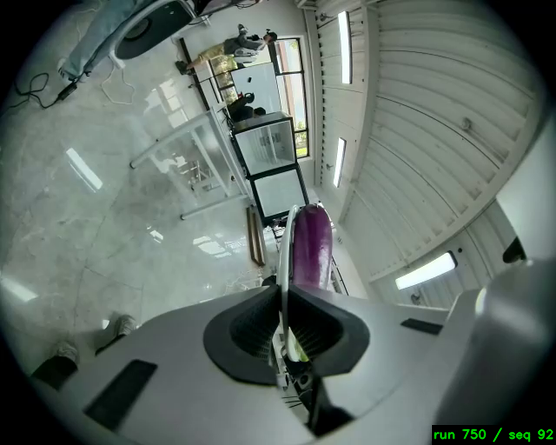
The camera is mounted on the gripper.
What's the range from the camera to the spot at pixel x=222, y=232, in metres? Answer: 2.11
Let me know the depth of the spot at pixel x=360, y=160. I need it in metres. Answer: 2.31
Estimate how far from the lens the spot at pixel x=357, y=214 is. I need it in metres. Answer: 3.21
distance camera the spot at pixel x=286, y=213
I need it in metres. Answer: 1.20
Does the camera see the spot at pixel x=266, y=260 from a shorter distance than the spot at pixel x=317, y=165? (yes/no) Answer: yes
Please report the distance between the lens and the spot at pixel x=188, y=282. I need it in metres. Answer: 1.03
